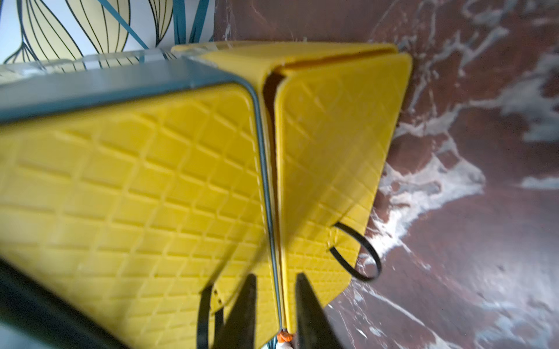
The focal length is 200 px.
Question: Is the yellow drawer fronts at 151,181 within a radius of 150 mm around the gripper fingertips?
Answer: Yep

